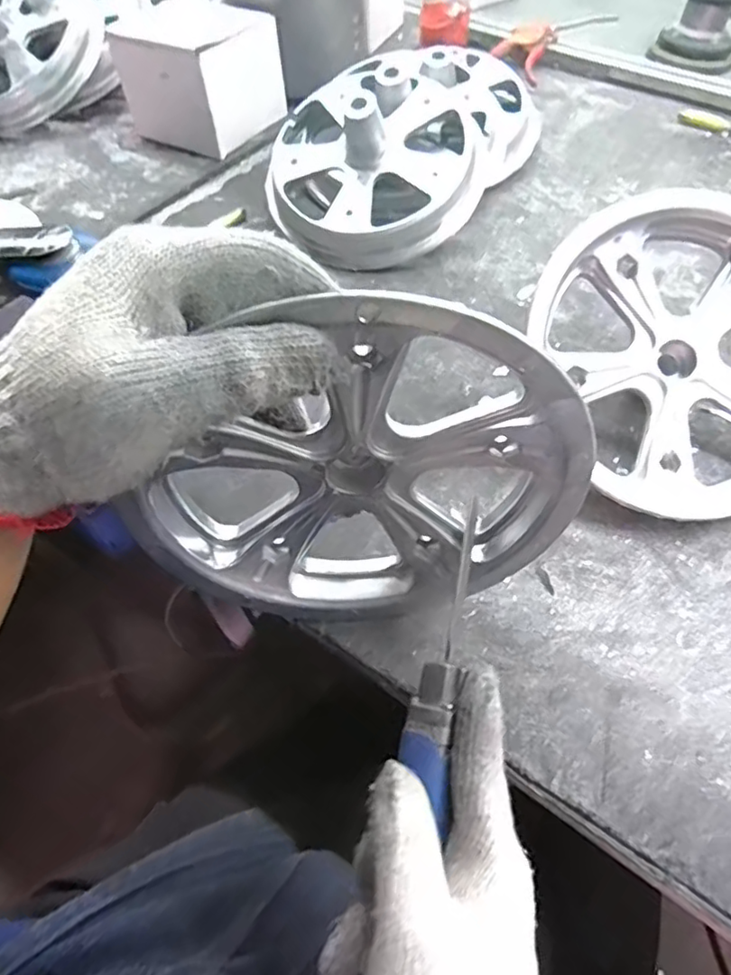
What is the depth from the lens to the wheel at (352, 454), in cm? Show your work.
Opposite edges: (116, 500), (586, 497)
True span across the view ≈ 22.8 cm
Apparent span = √((586 - 116)² + (500 - 497)²) = 470 px
Focal length ≈ 600 px
Distance = focal length · true span / apparent span = 600 · 22.8 / 470 = 29.1 cm
